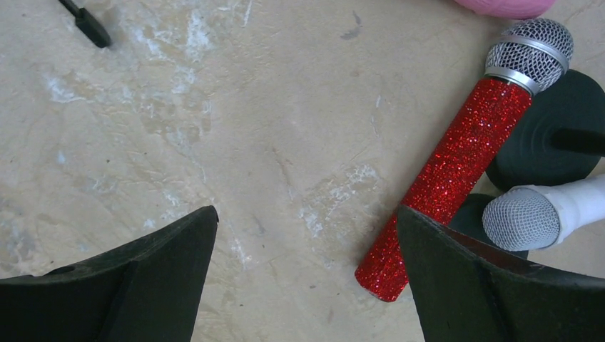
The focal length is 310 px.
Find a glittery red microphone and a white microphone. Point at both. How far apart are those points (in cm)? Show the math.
Glittery red microphone: at (456, 171), depth ≈ 22.5 cm
White microphone: at (536, 214), depth ≈ 21.6 cm
Offset in the image plane ≈ 6.1 cm
Depth offset = 22.5 - 21.6 = 0.9 cm
Total distance = √(offset in the image plane² + depth offset²) = √(6.1² + 0.9²) = 6.2 cm
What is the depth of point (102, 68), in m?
0.209
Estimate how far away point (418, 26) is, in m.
0.230
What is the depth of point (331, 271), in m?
0.271
